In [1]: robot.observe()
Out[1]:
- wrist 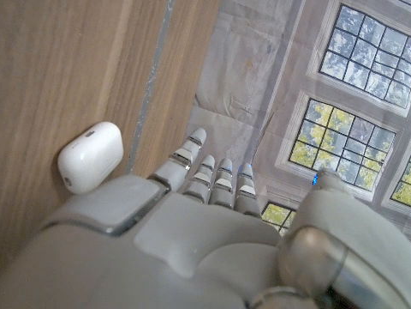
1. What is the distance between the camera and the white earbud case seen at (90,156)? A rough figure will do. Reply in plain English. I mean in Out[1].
Its depth is about 17 cm.
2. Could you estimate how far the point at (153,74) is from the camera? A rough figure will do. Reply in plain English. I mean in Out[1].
Estimated at 27 cm.
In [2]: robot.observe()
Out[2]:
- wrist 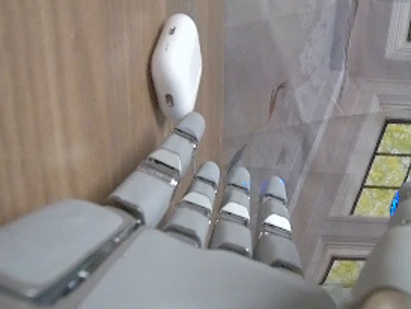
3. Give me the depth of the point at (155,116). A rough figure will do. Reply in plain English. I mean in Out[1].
The depth is 32 cm.
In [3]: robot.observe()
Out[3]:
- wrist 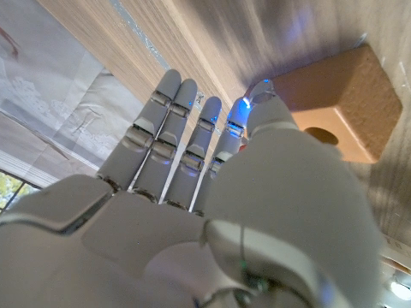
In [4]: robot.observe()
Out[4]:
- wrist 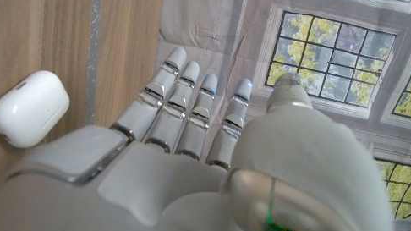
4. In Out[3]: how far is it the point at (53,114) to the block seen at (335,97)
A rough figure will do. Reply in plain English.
Roughly 48 cm.
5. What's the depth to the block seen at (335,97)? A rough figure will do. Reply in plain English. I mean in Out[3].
It's 11 cm away.
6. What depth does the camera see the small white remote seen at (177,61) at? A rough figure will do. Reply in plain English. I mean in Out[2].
Somewhere near 20 cm.
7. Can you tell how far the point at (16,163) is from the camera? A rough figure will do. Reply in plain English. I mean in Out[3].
35 cm, roughly.
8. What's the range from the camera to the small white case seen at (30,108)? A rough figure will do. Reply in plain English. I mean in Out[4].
It's roughly 14 cm from the lens.
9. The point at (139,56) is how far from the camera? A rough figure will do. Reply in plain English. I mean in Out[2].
The depth is 18 cm.
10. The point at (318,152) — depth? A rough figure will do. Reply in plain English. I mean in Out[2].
About 54 cm.
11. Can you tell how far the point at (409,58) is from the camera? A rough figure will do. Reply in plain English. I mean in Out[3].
Somewhere near 11 cm.
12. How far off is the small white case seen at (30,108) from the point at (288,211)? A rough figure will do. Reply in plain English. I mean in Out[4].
~19 cm
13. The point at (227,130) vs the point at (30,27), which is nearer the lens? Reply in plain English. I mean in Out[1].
The nearer one is the point at (30,27).
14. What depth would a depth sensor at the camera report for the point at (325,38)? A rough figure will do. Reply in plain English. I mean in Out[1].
46 cm, roughly.
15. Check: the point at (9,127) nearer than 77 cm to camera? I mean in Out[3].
yes
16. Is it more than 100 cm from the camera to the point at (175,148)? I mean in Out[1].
no
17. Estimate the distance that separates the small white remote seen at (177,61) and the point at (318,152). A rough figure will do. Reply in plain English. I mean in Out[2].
Roughly 41 cm.
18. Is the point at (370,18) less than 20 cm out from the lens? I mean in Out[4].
no
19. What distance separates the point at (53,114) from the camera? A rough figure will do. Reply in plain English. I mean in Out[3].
That's 38 cm.
